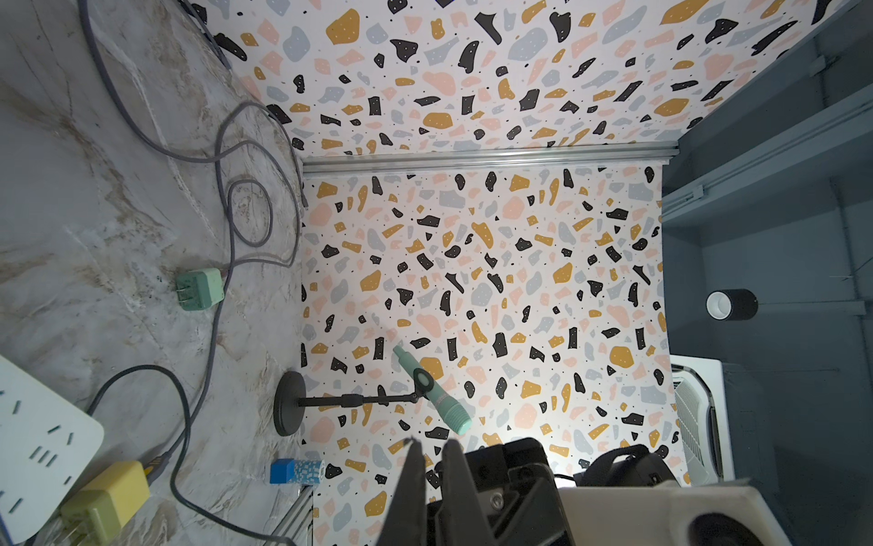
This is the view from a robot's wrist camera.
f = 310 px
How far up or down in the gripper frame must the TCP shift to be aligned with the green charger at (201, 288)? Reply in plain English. Move the gripper 77 mm down.
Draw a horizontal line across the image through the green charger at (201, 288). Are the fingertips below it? Yes.
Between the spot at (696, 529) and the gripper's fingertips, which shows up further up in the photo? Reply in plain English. In the photo, the gripper's fingertips appear further up.
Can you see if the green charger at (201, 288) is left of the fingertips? Yes.
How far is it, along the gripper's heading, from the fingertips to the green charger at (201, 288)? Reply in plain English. About 253 mm, forward only.
